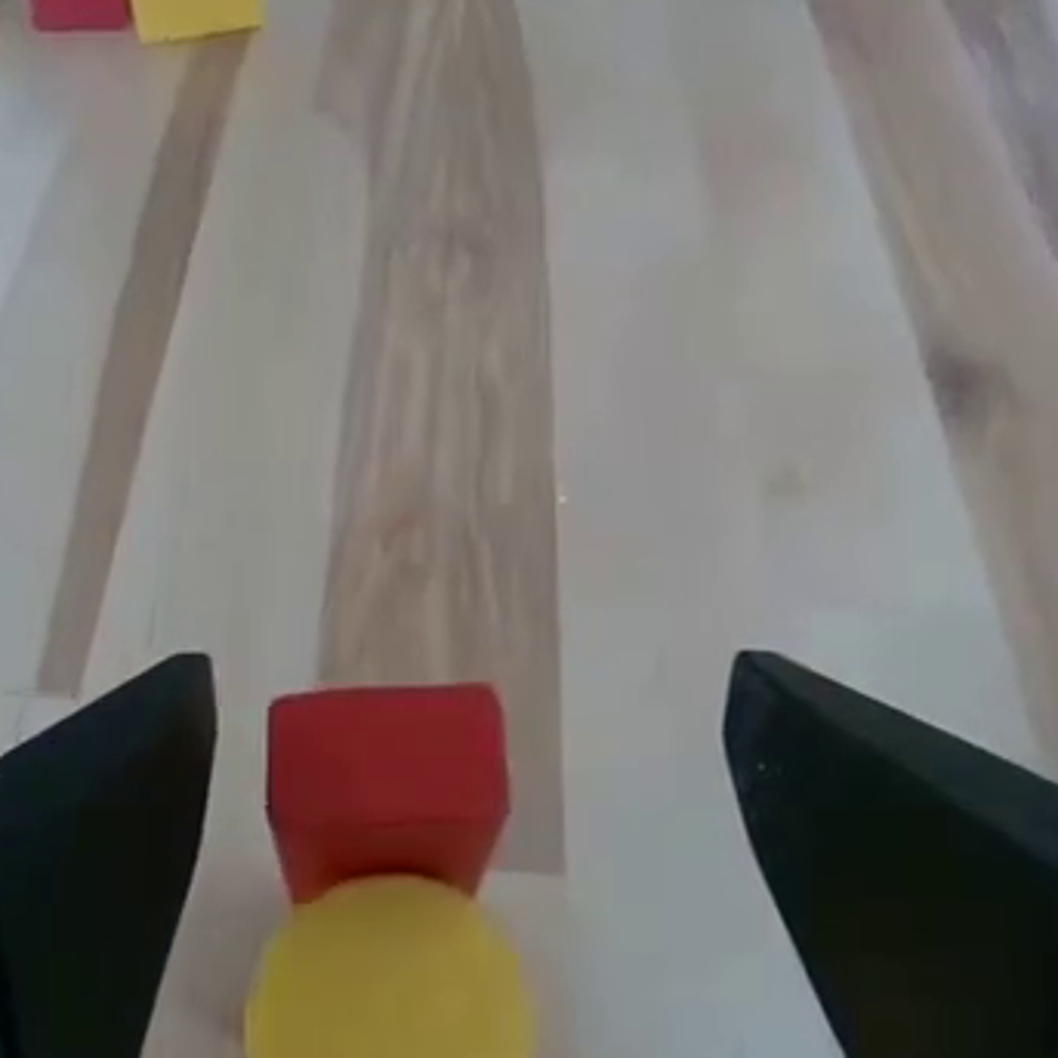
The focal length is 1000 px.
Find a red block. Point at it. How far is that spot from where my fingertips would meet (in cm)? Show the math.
Where the fingertips would meet: pixel (481, 695), depth ≈ 10.9 cm
Red block: pixel (384, 763), depth ≈ 10.1 cm
Forward = object depth − fingertip depth = 10.1 − 10.9 = -0.8 cm
Right of the fingertips ≈ -1.1 cm
Down from the fingertips ≈ 0.6 cm
Total distance = √(forward² + right² + down²) = √((-0.8)² + (-1.1)² + 0.6²) = 1.5 cm
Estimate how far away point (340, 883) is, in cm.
10.9
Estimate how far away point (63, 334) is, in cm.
23.9
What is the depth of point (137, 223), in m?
0.261
